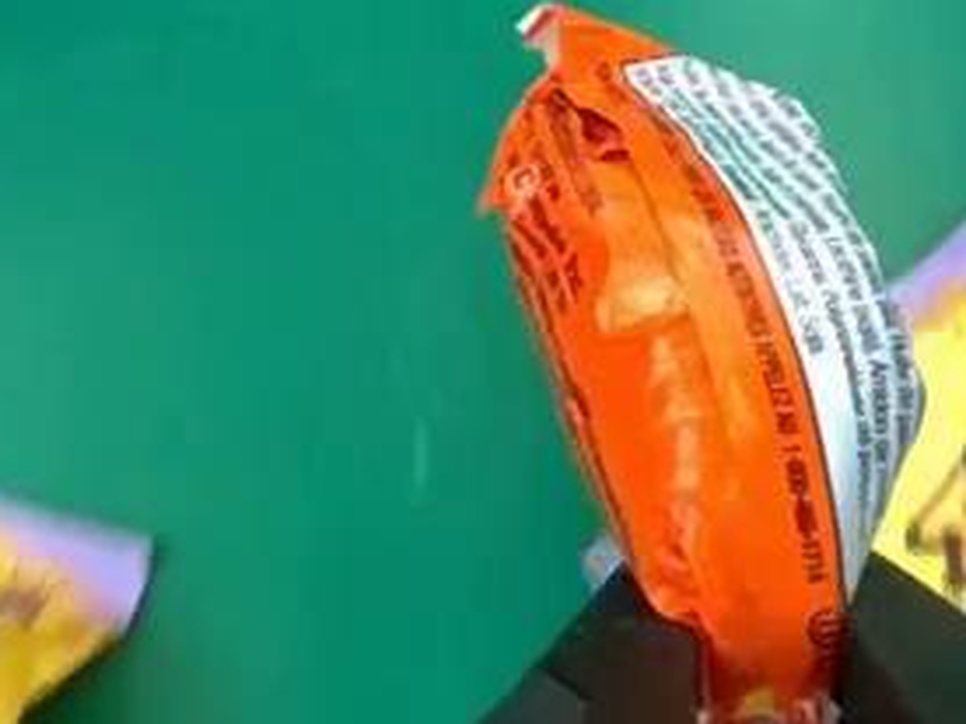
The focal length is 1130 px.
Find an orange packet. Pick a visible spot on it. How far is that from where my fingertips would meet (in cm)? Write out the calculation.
Where the fingertips would meet: at (737, 591), depth ≈ 10.9 cm
Orange packet: at (691, 257), depth ≈ 8.6 cm
Forward = object depth − fingertip depth = 8.6 − 10.9 = -2.3 cm
Right of the fingertips ≈ -0.6 cm
Down from the fingertips ≈ -2.9 cm
Straight-line distance = √(forward² + right² + down²) = √((-2.3)² + (-0.6)² + (-2.9)²) = 3.7 cm
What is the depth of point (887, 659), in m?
0.076
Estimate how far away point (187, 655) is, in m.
0.150
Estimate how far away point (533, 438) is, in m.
0.151
